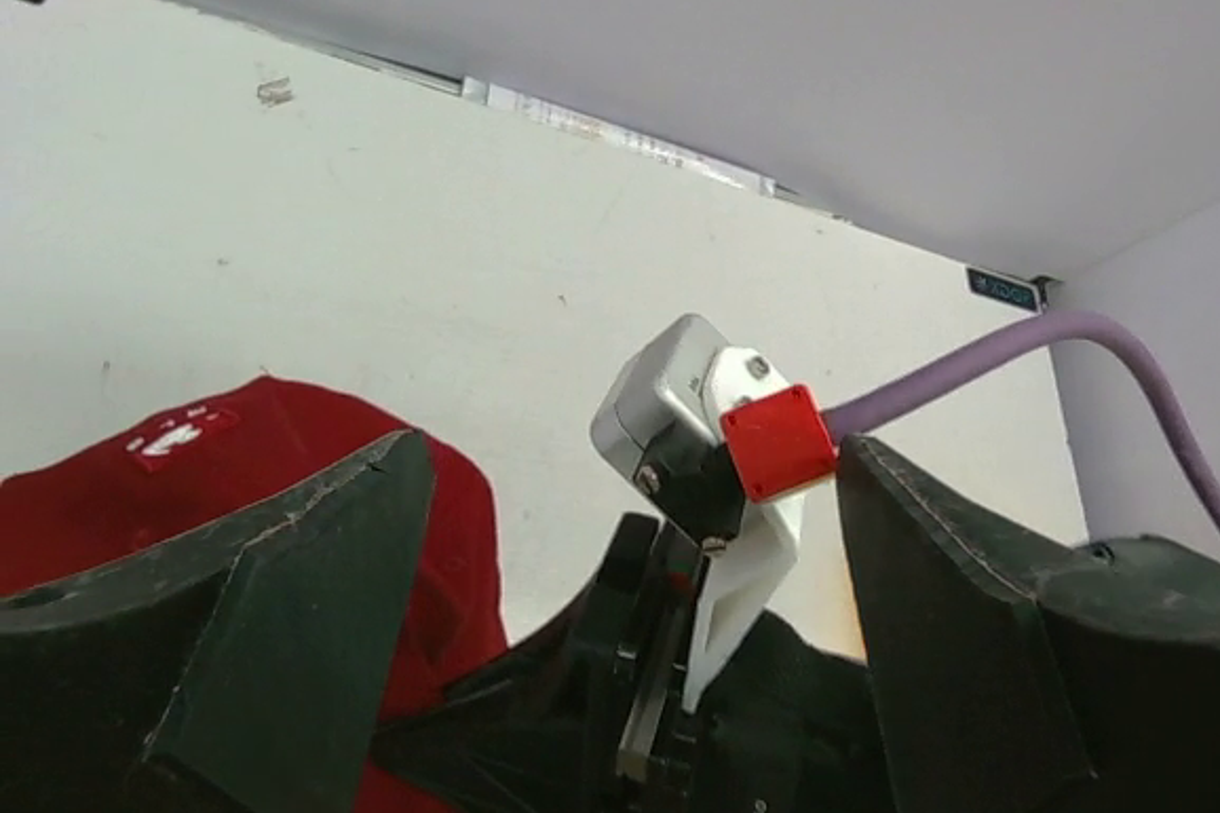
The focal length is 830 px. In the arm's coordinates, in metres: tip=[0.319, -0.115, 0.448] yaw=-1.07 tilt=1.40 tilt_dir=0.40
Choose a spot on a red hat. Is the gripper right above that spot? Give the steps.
Red hat: at (115, 495)
Going straight down, the gripper lands at: (301, 689)
Offset right in the picture ≈ -0.098 m
Offset up in the picture ≈ 0.034 m
Picture right, in the arm's axes = (cos(yaw), sin(yaw)) = (cos(-1.07), sin(-1.07)) = (0.480, -0.877)
Picture up, in the arm's axes = (-sin(yaw), cos(yaw)) = (0.877, 0.480)
Move = offset right · picture right + offset up · picture up = -0.098 · (0.480, -0.877) + 0.034 · (0.877, 0.480) = (-0.017, 0.102) m
Goal = tip + move = (0.319, -0.115) + (-0.017, 0.102) = (0.302, -0.013) m
Distance to move = √((-0.017)² + 0.102²) = 0.103 m
Lined up (within 0.02 m)? 0.103 ≥ 0.02, so no
